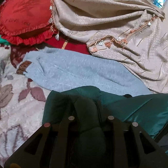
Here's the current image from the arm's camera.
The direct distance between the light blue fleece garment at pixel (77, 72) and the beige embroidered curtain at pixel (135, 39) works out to 12.2 in.
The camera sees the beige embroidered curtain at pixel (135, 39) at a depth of 10.4 in.
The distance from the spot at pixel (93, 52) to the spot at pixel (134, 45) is 7.2 in.
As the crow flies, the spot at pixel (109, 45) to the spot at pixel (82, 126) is 11.3 in.
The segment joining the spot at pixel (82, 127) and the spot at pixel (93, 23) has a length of 13.1 in.
